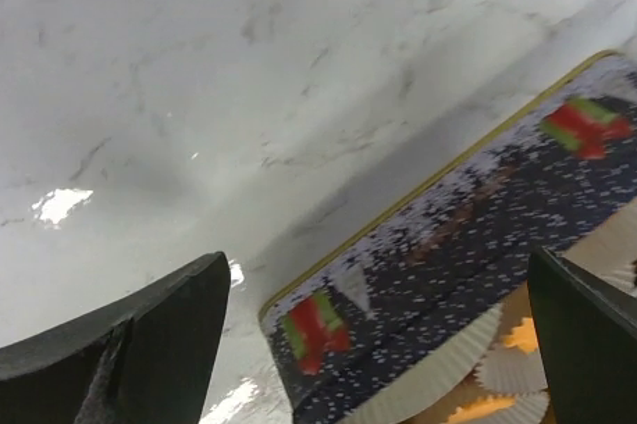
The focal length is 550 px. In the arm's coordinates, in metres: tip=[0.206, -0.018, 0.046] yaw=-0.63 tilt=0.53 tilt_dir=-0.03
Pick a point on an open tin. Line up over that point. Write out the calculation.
Open tin: pixel (483, 210)
Going straight down, the gripper lands at: (322, 193)
Gap right in the image ≈ 0.046 m
Gap up in the image ≈ -0.004 m
Image right, in the arm's axes = (cos(yaw), sin(yaw)) = (cos(-0.63), sin(-0.63)) = (0.808, -0.589)
Image up, in the arm's axes = (-sin(yaw), cos(yaw)) = (0.589, 0.808)
Move = gap right · image right + gap up · image up = 0.046 · (0.808, -0.589) + (-0.004) · (0.589, 0.808) = (0.035, -0.030) m
Goal = tip + move = (0.206, -0.018) + (0.035, -0.030) = (0.241, -0.048) m
Distance to move = √(0.035² + (-0.030)²) = 0.046 m
Lined up to begin with (within 0.02 m)? 0.046 ≥ 0.02, so no
